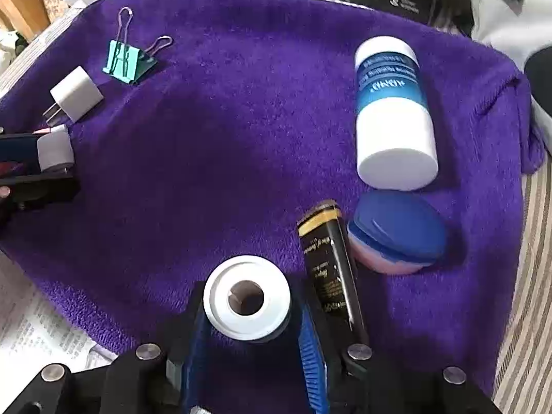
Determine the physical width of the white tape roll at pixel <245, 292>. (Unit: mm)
28 mm
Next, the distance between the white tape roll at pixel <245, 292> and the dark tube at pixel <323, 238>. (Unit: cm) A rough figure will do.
4 cm
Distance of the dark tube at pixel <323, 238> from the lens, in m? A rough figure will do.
0.12 m
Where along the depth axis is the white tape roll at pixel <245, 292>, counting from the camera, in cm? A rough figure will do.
11 cm
